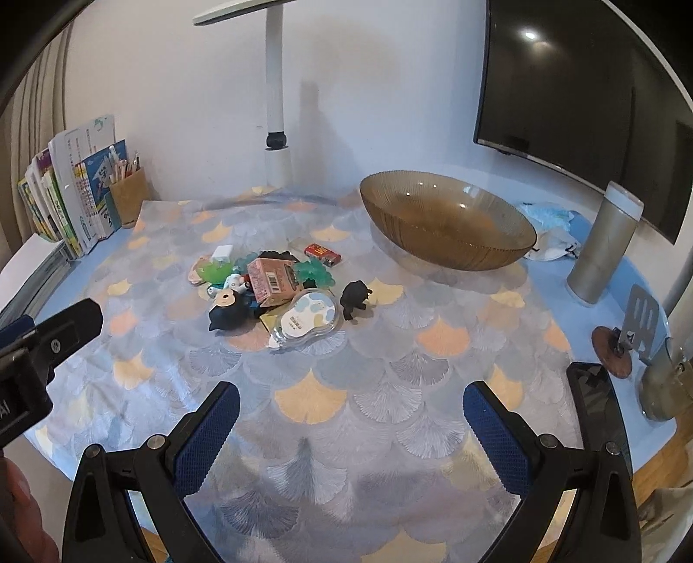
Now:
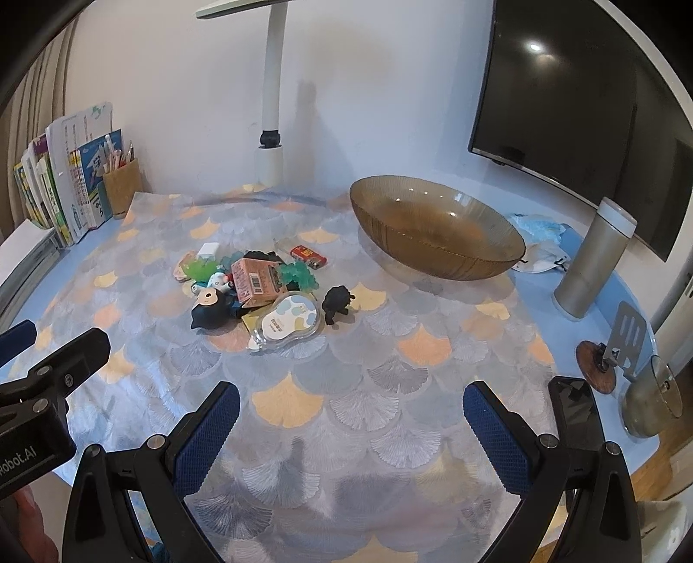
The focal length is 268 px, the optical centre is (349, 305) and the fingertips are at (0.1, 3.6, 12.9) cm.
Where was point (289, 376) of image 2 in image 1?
[311, 372]
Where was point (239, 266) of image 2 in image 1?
[255, 266]
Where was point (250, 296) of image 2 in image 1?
[267, 295]
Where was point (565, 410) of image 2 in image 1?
[583, 396]
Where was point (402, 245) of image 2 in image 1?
[416, 238]
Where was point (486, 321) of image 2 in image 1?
[502, 310]
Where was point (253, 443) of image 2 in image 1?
[278, 440]
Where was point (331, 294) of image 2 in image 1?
[349, 289]
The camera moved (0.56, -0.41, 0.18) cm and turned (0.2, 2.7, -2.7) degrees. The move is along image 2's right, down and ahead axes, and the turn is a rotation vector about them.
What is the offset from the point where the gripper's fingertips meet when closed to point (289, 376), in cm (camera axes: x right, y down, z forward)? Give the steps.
In image 1: (311, 372)
Lens distortion: small
Corrected for the turn = (311, 372) rotated by (-0.2, -2.7, 2.7) degrees = (295, 371)
Shift in x = 295 - 289 = 6 px, too small to triangulate
Depth by eye ≈ 22.1 cm
Right of the camera ≈ -5.1 cm
Down from the camera ≈ 6.1 cm
From the fingertips = (right, down, depth) - fingertips = (-5.1, 6.1, 22.1) - (0.1, 3.6, 12.9) = (-5.2, 2.5, 9.2) cm
Is that point where the fingertips would close? no
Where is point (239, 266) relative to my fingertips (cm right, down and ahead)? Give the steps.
In image 1: (255, 266)
Lens distortion: small
Corrected for the turn = (255, 266) rotated by (-0.2, -2.7, 2.7) degrees = (243, 262)
Shift in x = 243 - 239 = 4 px, too small to triangulate
Depth by eye ≈ 23.6 cm
Right of the camera ≈ -10.4 cm
Down from the camera ≈ -3.6 cm
From the fingertips = (right, down, depth) - fingertips = (-10.4, -3.6, 23.6) - (0.1, 3.6, 12.9) = (-10.5, -7.2, 10.7) cm
Is that point where the fingertips would close? no
